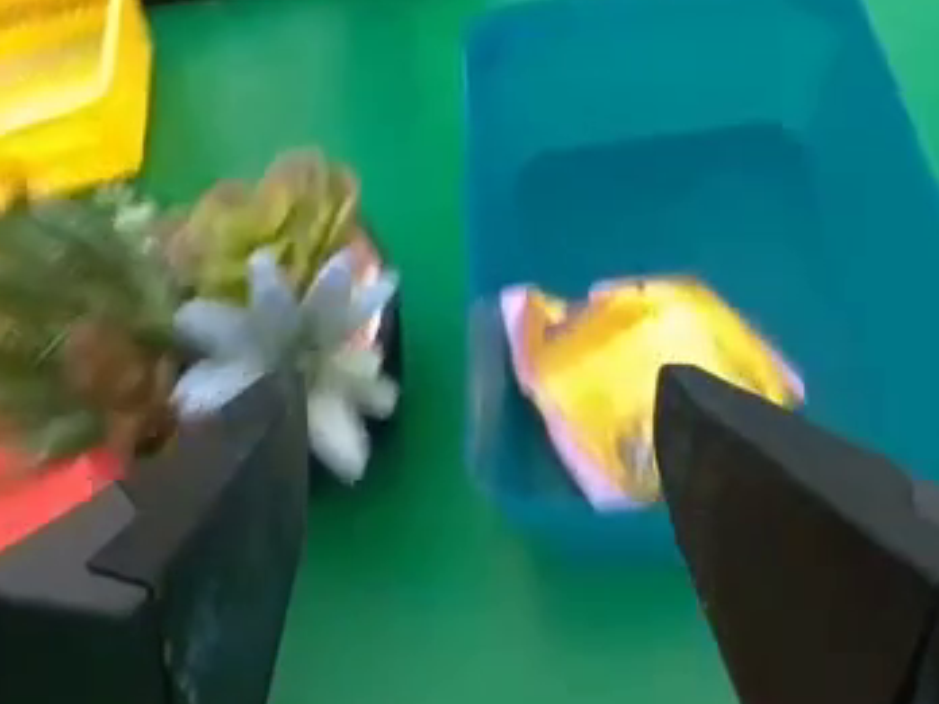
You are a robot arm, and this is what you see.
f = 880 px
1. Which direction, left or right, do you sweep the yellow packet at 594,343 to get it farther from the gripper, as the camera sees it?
right
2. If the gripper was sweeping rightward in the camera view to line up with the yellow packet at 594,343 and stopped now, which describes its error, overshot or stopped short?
stopped short
